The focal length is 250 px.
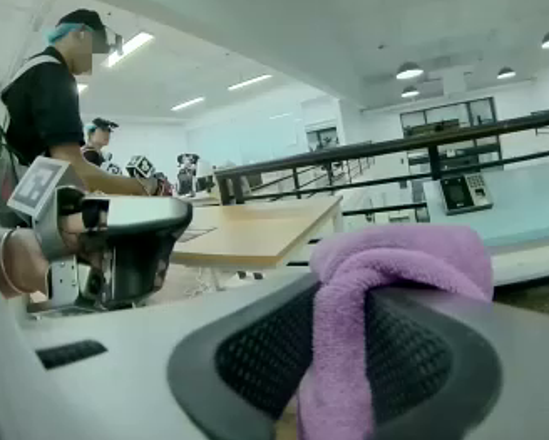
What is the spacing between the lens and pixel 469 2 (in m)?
2.371

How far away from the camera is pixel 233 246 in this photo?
0.963m

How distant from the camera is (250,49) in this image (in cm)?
225.3

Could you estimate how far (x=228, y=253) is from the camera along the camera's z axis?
903mm

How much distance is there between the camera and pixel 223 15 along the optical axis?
1820mm

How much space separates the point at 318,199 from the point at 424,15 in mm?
4412

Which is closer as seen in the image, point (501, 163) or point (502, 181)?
point (502, 181)

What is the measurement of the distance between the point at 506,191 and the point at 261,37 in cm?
267.3

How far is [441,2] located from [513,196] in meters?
4.405

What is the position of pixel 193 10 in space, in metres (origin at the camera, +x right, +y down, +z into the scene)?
(-0.742, -1.560, 1.571)

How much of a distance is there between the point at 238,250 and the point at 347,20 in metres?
4.345

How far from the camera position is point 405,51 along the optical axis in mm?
4221

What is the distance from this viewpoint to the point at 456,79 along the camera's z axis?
485.2 cm

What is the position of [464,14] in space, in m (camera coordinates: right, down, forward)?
(3.367, -3.655, 2.707)

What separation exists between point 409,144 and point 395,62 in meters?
5.194

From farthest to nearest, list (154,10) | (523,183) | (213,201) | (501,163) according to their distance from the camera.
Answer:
1. (213,201)
2. (154,10)
3. (501,163)
4. (523,183)

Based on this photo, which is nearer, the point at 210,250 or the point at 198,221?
the point at 210,250

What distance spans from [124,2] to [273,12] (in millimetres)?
1786

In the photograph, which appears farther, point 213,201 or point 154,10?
point 213,201

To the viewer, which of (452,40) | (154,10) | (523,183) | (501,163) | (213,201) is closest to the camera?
(523,183)

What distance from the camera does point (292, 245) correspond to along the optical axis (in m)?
0.877

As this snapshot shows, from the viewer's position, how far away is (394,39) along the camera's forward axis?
3.791 metres

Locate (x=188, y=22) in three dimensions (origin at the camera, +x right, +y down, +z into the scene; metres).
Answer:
(-0.782, -1.489, 1.633)
